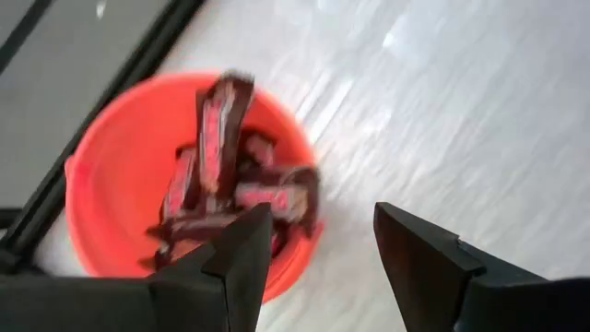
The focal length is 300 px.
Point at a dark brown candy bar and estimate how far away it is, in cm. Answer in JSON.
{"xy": [224, 104], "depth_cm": 17.8}
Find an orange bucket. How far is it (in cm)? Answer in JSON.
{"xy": [120, 166], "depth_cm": 20.1}
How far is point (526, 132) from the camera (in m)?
0.281
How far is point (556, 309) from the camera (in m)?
0.041
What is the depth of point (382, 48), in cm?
29.4
